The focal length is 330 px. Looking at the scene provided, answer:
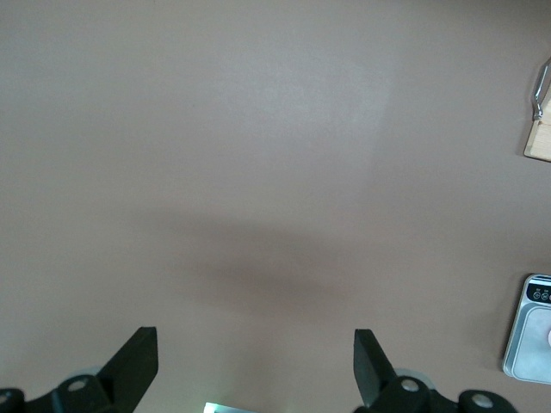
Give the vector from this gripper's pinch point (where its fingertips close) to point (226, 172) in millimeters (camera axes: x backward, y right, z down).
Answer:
(-418, -79, -128)

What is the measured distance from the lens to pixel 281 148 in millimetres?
573

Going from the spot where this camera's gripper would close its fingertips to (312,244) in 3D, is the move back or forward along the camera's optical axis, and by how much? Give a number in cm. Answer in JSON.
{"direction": "forward", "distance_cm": 43.7}

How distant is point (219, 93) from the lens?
0.558m

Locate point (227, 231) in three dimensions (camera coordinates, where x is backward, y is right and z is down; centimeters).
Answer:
(-60.0, -9.1, 3.9)

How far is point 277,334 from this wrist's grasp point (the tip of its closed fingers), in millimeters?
500

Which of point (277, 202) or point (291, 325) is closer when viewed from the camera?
point (277, 202)

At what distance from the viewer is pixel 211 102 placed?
562 mm

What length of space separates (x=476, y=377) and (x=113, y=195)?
0.765 metres

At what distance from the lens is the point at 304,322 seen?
2.060 ft

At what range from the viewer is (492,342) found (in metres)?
0.627

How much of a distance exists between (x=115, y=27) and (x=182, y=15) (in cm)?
11.3

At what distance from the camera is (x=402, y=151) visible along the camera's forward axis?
570mm

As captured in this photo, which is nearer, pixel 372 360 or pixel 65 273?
pixel 372 360

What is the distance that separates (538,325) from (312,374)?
1.362 feet

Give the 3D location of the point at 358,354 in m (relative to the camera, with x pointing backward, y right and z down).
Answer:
(-0.140, 0.034, 0.061)

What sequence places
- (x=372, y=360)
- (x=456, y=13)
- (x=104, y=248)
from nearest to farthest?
(x=372, y=360) < (x=456, y=13) < (x=104, y=248)

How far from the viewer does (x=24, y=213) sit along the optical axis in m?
0.602

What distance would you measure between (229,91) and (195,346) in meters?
0.476

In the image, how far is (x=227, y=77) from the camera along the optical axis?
55.4 centimetres

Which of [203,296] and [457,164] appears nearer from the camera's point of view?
[457,164]

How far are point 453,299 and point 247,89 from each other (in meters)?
0.530

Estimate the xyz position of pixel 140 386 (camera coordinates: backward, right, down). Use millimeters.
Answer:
(-131, -54, 70)

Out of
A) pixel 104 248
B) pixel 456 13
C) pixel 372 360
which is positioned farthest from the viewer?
pixel 104 248

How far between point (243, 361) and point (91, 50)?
0.619 metres

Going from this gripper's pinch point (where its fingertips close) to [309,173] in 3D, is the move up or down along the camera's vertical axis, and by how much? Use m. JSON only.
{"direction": "up", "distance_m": 0.126}

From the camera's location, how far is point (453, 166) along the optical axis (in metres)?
0.572
